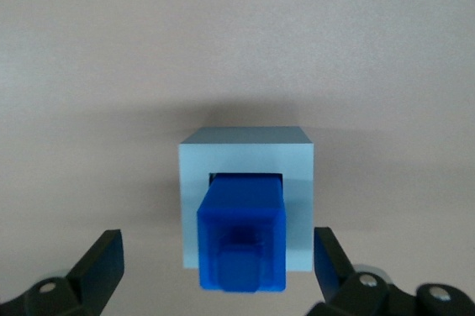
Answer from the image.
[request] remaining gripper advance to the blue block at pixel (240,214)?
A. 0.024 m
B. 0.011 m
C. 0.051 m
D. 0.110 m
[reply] B
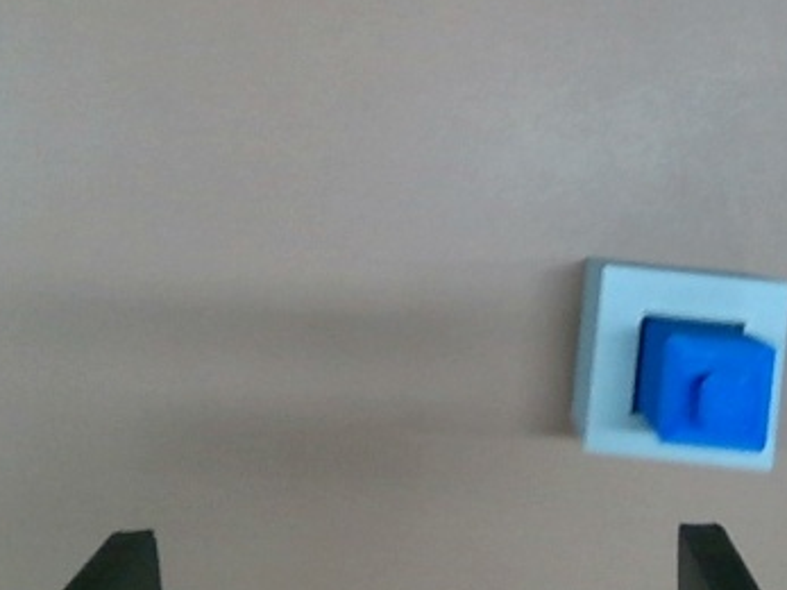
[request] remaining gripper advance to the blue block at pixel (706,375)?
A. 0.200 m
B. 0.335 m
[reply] A
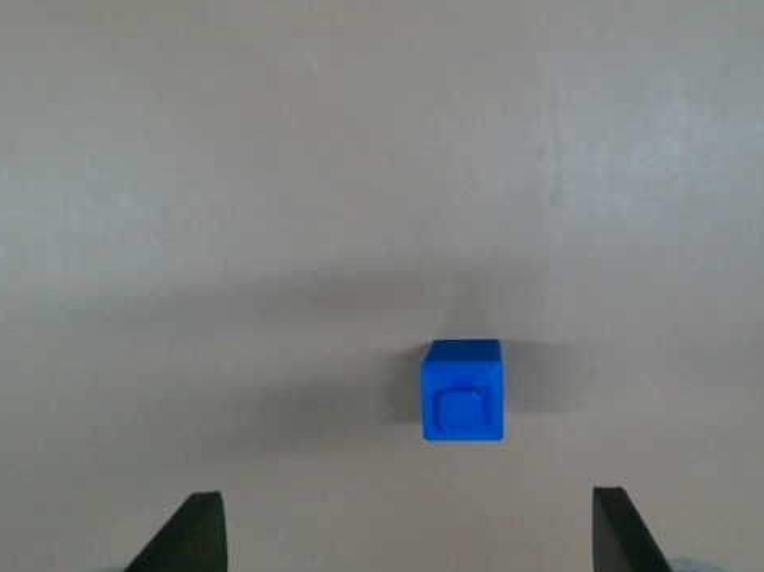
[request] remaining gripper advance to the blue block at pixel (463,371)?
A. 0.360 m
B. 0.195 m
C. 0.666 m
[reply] B
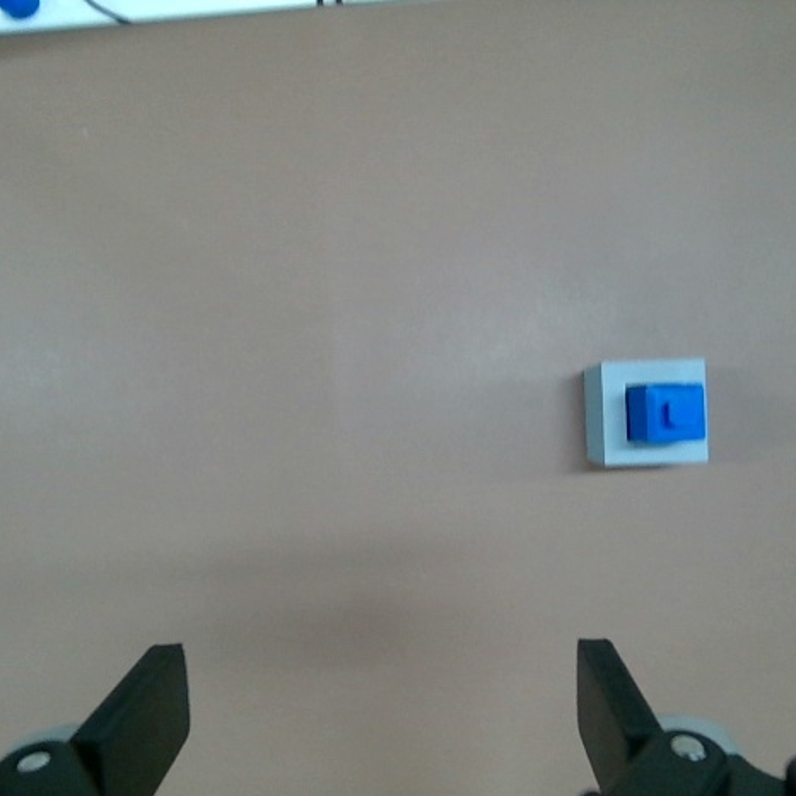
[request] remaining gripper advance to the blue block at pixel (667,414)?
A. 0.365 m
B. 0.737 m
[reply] A
